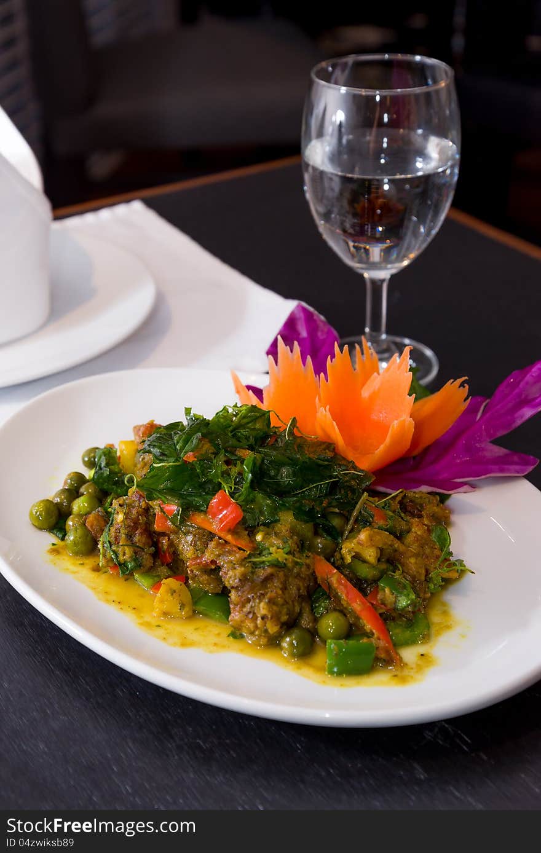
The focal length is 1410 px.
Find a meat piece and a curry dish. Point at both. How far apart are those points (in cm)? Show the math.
Meat piece: pixel (265, 598), depth ≈ 53.6 cm
Curry dish: pixel (259, 542), depth ≈ 55.5 cm
Gap across the image ≈ 2.0 cm
Depth gap = 55.5 − 53.6 = 1.9 cm
Total distance = √(gap across the image² + depth gap²) = √(2.0² + 1.9²) = 2.8 cm
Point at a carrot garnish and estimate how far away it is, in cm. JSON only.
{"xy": [358, 404], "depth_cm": 61.3}
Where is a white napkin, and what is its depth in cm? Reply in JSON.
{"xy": [190, 295], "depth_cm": 82.2}
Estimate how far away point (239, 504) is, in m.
0.56
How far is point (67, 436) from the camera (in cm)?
65.1
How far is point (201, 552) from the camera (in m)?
0.56
